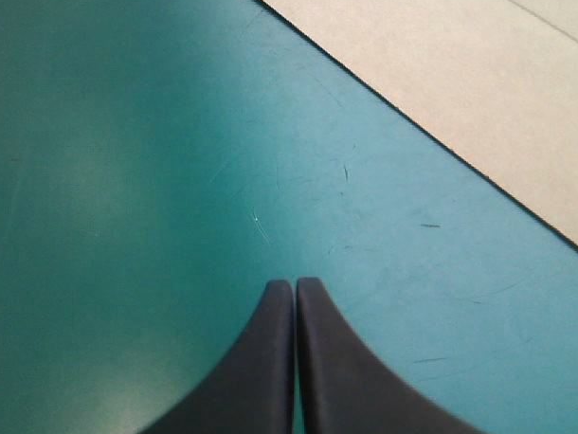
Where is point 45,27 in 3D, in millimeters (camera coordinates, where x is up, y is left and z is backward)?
(125, 160, -304)

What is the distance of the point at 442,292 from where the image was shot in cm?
23.1

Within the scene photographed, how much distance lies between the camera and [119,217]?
0.846 feet

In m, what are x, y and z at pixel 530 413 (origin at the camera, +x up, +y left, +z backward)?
(-0.086, -0.105, -0.213)

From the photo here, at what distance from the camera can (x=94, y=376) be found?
0.765 feet

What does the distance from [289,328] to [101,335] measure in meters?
0.176

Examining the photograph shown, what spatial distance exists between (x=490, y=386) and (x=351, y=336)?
159mm

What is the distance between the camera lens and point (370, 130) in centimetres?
26.0

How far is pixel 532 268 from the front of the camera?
0.756 feet

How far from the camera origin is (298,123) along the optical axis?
0.872 feet

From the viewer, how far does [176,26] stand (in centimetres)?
29.5

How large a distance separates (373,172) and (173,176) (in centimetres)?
11.1

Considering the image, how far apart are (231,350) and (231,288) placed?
15.6 centimetres

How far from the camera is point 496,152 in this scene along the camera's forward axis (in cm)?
24.9

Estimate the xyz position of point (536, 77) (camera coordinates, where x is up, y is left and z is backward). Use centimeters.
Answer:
(7.8, -13.8, -26.0)

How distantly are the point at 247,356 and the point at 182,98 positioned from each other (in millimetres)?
225

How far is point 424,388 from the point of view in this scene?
0.219m
